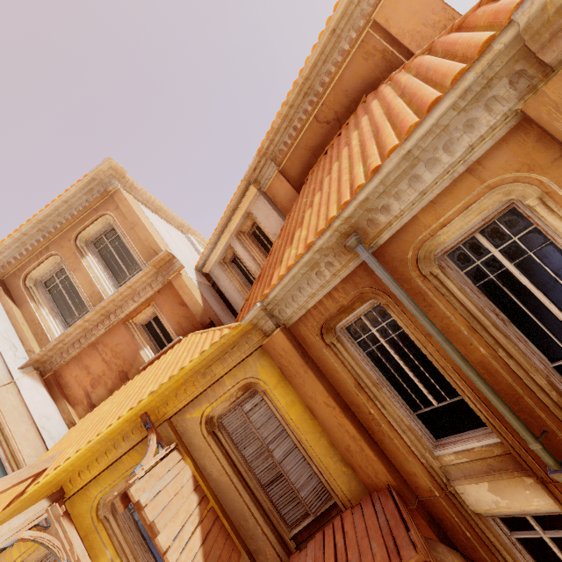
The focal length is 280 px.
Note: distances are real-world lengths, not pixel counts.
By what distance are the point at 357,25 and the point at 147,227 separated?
791 cm

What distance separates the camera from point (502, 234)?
12.1 feet

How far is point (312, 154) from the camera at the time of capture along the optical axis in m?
7.70

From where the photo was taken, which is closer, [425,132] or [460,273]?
[425,132]

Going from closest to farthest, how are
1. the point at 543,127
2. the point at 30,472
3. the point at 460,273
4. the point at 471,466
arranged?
the point at 543,127, the point at 460,273, the point at 471,466, the point at 30,472

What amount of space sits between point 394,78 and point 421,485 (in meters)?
7.14

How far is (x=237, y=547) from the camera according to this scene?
17.7 ft

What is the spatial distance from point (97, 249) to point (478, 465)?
1181 centimetres

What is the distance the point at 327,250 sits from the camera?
4605 mm

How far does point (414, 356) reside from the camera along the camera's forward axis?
4840 millimetres

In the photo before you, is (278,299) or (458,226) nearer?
(458,226)

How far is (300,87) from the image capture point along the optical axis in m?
6.96

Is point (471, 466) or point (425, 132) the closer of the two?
point (425, 132)

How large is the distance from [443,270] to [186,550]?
588cm

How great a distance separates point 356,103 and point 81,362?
1091 centimetres

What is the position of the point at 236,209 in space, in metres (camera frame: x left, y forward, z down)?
(1.51, 9.59, -2.44)

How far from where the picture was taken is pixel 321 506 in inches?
221

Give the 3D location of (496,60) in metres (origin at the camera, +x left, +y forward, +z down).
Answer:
(-2.11, 2.75, -2.16)

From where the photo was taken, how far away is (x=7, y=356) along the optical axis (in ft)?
28.3

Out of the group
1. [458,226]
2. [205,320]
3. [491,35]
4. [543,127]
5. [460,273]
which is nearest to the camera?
[491,35]

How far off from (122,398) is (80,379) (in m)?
2.95

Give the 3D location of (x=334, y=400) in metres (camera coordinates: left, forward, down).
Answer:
(-1.01, 5.33, 2.27)

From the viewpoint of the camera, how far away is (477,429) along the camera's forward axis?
4.53m
